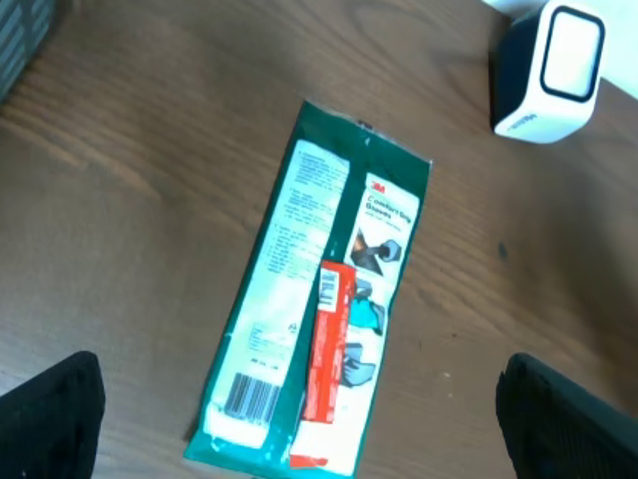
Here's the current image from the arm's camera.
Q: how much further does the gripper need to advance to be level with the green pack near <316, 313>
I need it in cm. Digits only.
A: 24.5
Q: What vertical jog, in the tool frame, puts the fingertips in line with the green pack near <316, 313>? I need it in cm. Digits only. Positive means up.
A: -17.9
